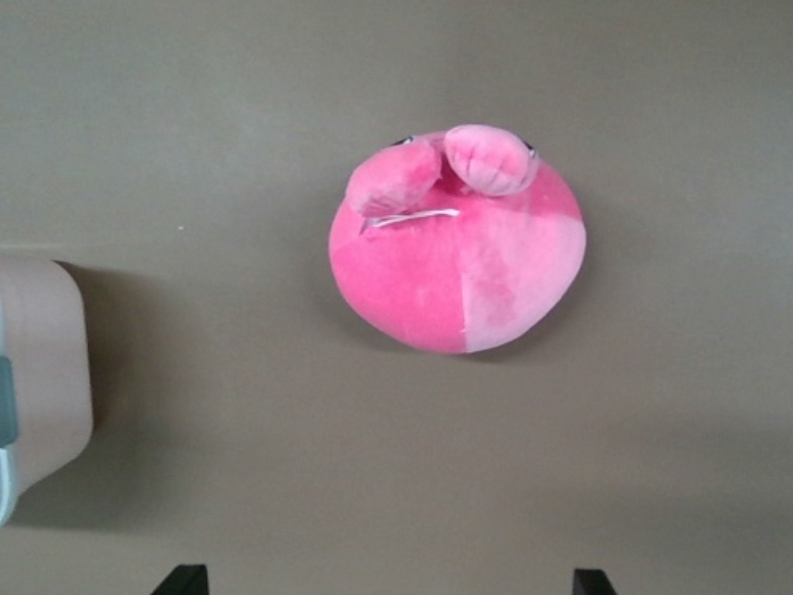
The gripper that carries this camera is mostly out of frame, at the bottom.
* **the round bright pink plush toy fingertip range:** 257 mm
